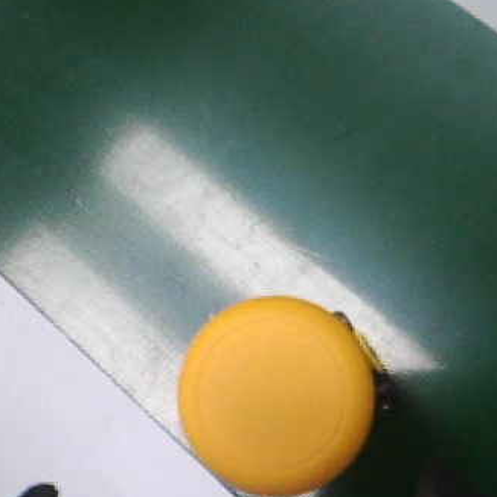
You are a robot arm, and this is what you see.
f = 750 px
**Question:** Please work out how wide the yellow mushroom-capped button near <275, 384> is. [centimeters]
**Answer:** I'd estimate 3.3 centimeters.

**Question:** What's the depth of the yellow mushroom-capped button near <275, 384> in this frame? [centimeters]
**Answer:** Maybe 12.5 centimeters.

